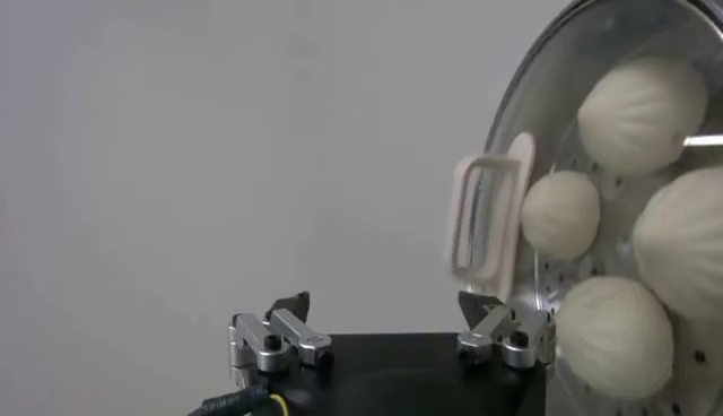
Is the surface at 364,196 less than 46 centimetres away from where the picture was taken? No
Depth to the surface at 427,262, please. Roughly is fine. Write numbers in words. Fifty-nine centimetres
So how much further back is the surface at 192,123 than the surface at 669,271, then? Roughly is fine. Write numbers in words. Thirty-nine centimetres
